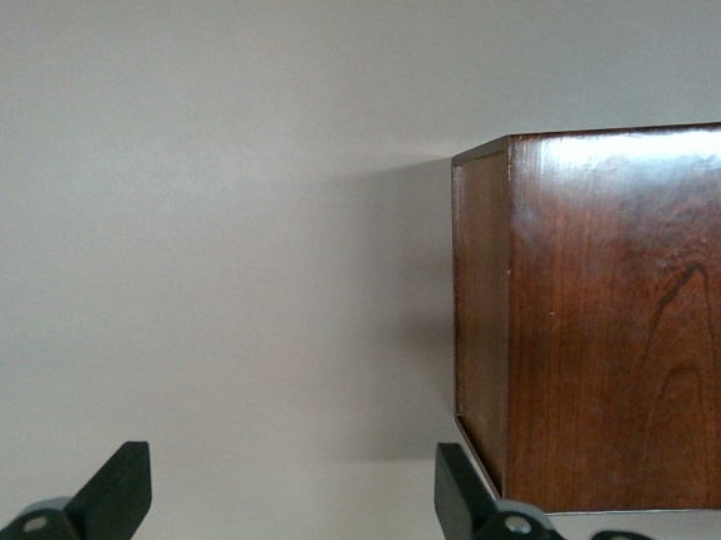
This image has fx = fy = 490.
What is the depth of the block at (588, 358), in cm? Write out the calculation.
Actual size ~ 33.7 cm
Edge pixels: (586, 132), (591, 510)
Apparent size = sqrt((591 - 586)**2 + (510 - 132)**2) = 378 px
Depth = focal length * actual size / apparent size = 490 * 33.7 / 378 = 43.7 cm
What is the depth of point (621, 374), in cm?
42.2
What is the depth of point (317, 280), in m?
0.633
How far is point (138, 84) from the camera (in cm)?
60.1
